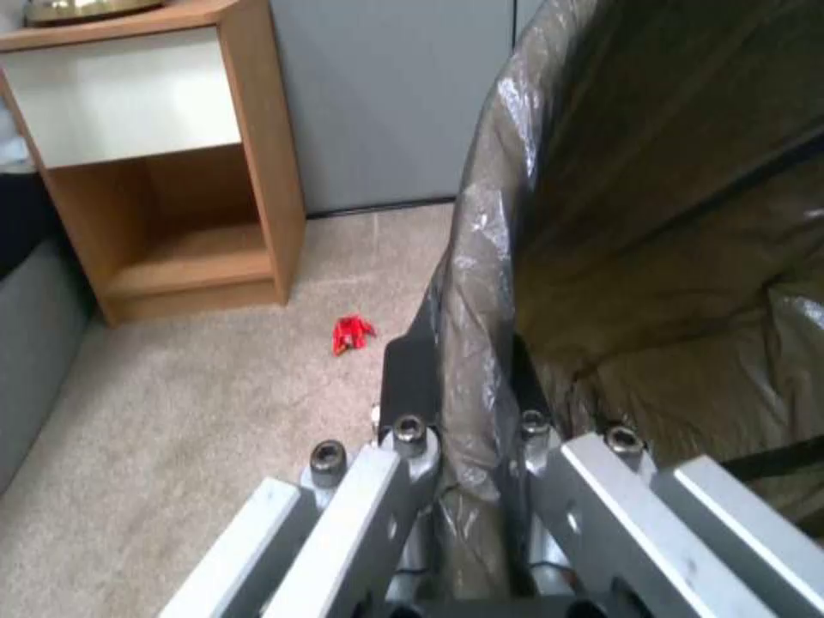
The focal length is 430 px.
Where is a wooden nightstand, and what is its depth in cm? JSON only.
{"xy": [153, 117], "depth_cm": 75.7}
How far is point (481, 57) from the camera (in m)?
1.06
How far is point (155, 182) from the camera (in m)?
1.14
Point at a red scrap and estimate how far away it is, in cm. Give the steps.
Pixel: (350, 331)
Opposite edges: (333, 339), (371, 326)
Size in pixels = sqrt((371 - 333)^2 + (339 - 326)^2) = 40 px
True size: about 7.9 cm
Depth = focal length * true size / size in pixels = 430 * 7.9 / 40 = 84.9 cm
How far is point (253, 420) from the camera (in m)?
0.74
